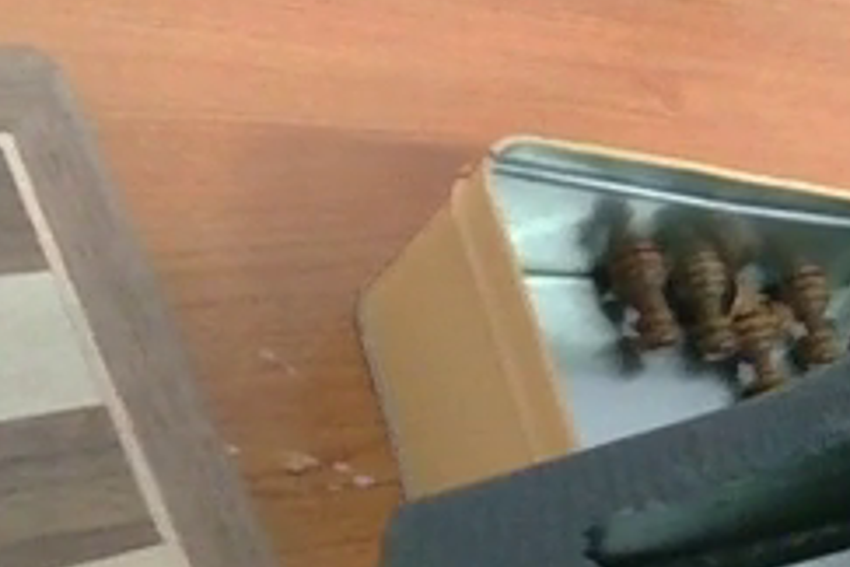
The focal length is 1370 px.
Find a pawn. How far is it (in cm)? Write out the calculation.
Position in the image: (638, 267)
Edges: (629, 235), (654, 348)
Apparent size = sqrt((654 - 629)^2 + (348 - 235)^2) = 116 px
Physical size ≈ 3.2 cm
Distance from the camera = focal length * physical size / apparent size = 1370 * 3.2 / 116 = 37.8 cm
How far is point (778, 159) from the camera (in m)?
0.485
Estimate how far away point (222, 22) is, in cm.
36.1
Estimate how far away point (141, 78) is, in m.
0.336
